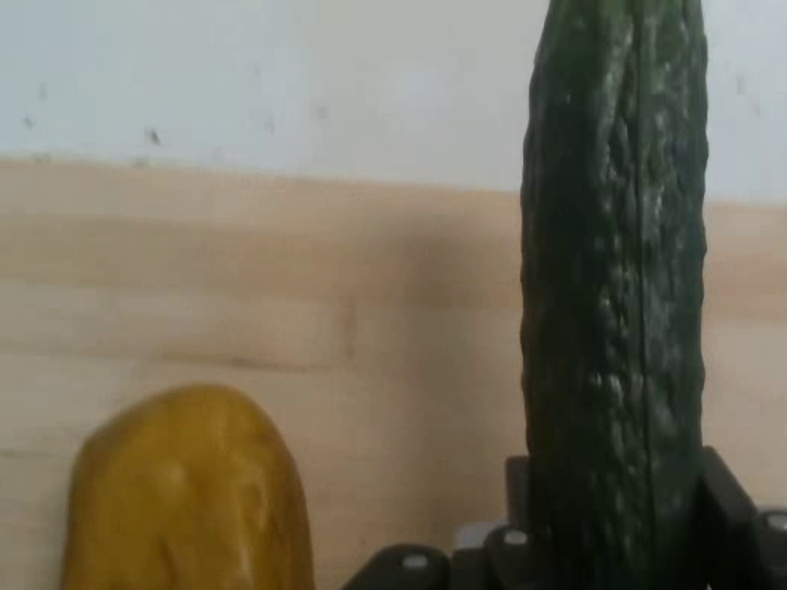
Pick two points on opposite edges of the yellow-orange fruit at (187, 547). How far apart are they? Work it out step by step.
Physical size ≈ 5.9 cm
Endpoints: (64, 547), (311, 547)
Apparent size = 311 - 64 = 247 px
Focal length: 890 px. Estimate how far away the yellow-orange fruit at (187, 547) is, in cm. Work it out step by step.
Distance = focal length × physical size / apparent size = 890 × 5.9 / 247 = 21.3 cm
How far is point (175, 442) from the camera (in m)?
0.223
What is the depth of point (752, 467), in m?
0.277
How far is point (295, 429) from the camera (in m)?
0.270
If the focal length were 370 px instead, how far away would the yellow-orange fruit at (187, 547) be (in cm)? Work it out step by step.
Distance = focal length × physical size / apparent size = 370 × 5.9 / 247 = 8.8 cm
